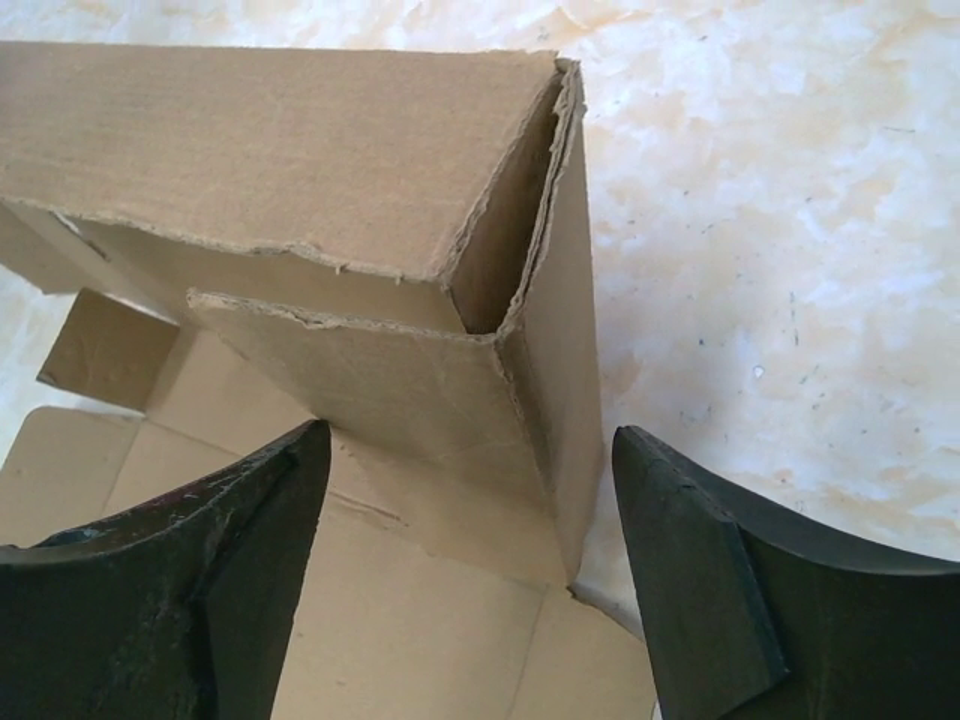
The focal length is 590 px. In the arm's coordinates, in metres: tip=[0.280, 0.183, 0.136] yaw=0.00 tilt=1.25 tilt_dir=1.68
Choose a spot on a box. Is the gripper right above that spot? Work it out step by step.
Box: at (368, 216)
Spot straight below the gripper: (465, 444)
Error right in the image ≈ 0.005 m (measured in the arm's xy plane; from this camera angle, the point appears left of the landing spot)
Error up in the image ≈ 0.021 m
Image right, in the arm's axes = (cos(yaw), sin(yaw)) = (cos(0.00), sin(0.00)) = (1.000, 0.000)
Image up, in the arm's axes = (-sin(yaw), cos(yaw)) = (0.000, 1.000)
Move = error right × image right + error up × image up = 0.005 × (1.000, 0.000) + 0.021 × (0.000, 1.000) = (0.005, 0.021) m
Goal = tip + move = (0.280, 0.183) + (0.005, 0.021) = (0.285, 0.204) m
Length of the move = √(0.005² + 0.021²) = 0.022 m
Lined up (within 0.02 m)? 0.022 ≥ 0.02, so no
